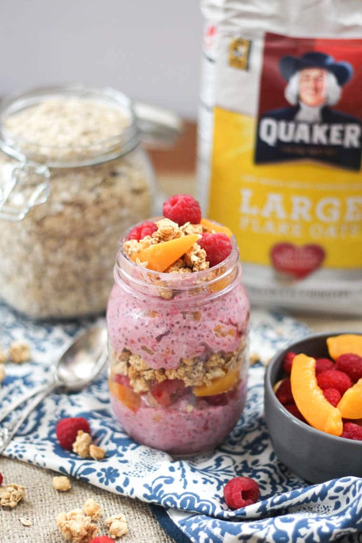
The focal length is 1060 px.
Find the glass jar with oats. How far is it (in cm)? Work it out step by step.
Pixel: (178, 336)
Endpoints: (178, 195), (178, 456)
Apparent size = 456 - 195 = 261 px
Physical size ~ 14.6 cm
Distance = focal length * physical size / apparent size = 1060 * 14.6 / 261 = 59.3 cm
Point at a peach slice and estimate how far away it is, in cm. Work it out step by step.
Pixel: (313, 397)
Endpoints: (294, 358), (333, 435)
Apparent size = sqrt((333 - 294)**2 + (435 - 358)**2) = 86 px
Physical size ~ 4.7 cm
Distance = focal length * physical size / apparent size = 1060 * 4.7 / 86 = 57.9 cm
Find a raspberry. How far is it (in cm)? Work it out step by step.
Pixel: (182, 209)
Endpoints: (163, 205), (201, 214)
Apparent size = sqrt((201 - 163)**2 + (214 - 205)**2) = 39 px
Physical size ~ 2.2 cm
Distance = focal length * physical size / apparent size = 1060 * 2.2 / 39 = 59.8 cm
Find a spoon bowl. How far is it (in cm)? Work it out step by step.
Pixel: (82, 360)
Endpoints: (62, 387), (105, 328)
Apparent size = sqrt((105 - 62)**2 + (387 - 328)**2) = 73 px
Physical size ~ 4.8 cm
Distance = focal length * physical size / apparent size = 1060 * 4.8 / 73 = 69.7 cm
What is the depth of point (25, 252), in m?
0.707
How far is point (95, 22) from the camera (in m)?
0.900
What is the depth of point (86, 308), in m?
0.746
